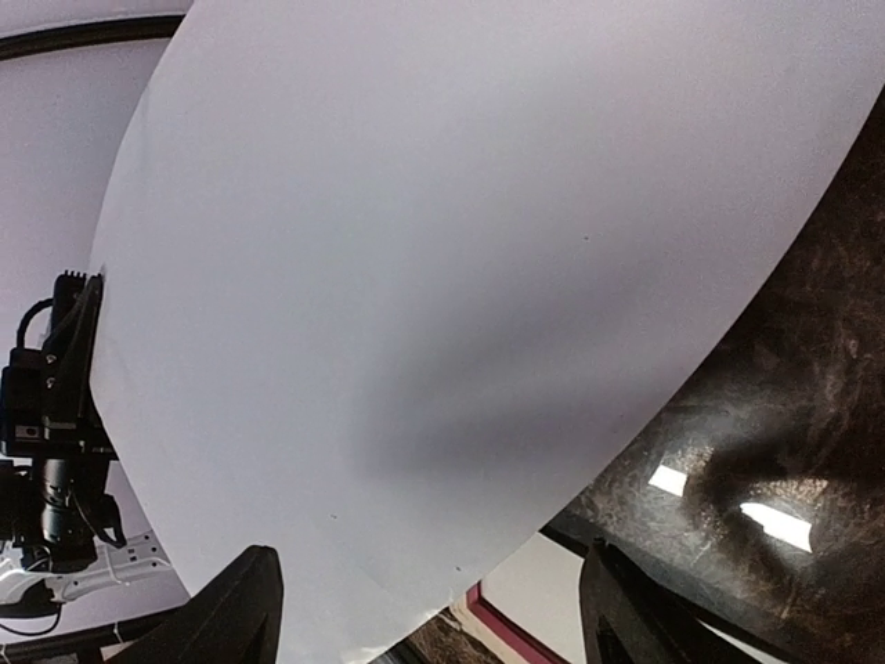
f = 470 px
Please estimate how far the sheet @ [419, 249] lies ahead of the gripper tips along its pointing axis. I need it in millimeters. Answer in a sentence.
Answer: Ignoring sideways offset, the sheet @ [419, 249] is ahead of the fingertips along the approach axis by 43 mm.
Tell me the sideways distance I'd have to cover to line up with the sheet @ [419, 249]. I need it in millimeters. Answer in a sentence.
Answer: Taken left-right from the claw, the sheet @ [419, 249] is located 3 mm to the left.
